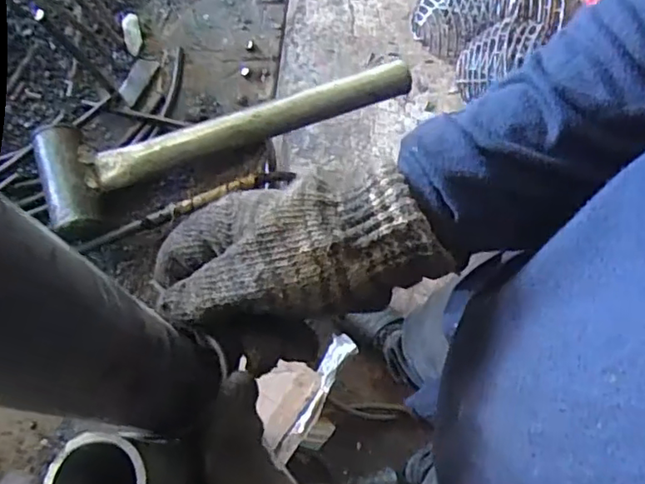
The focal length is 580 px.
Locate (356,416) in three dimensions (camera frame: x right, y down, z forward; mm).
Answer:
(69, 350, 1176)

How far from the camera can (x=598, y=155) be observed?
11.25 inches

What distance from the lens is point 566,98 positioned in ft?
0.928

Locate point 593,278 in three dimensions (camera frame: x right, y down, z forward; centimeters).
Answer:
(11.7, 1.6, 25.2)

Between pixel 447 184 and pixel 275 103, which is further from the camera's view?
pixel 275 103

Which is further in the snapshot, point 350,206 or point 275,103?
point 275,103

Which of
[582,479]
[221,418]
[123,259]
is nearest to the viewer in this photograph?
[582,479]

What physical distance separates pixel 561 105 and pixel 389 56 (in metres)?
1.297

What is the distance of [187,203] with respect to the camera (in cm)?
36.0

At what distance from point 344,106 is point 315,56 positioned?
1.172 m

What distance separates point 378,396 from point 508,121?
0.951 m

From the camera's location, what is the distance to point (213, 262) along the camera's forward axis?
29.6cm

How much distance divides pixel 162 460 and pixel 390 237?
0.156 metres

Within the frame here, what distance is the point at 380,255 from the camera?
28.6 centimetres

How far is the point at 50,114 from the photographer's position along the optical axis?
405 mm

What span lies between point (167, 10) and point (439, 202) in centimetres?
27.3

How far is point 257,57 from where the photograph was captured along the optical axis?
41.5 centimetres

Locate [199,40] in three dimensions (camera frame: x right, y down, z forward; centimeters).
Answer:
(-8.9, -14.5, 42.2)

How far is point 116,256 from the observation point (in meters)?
0.374

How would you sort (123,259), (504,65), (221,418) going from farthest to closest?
(504,65) > (123,259) > (221,418)

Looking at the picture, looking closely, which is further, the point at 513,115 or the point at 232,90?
the point at 232,90

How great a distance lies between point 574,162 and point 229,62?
0.245 m

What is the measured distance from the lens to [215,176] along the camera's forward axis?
38.8cm
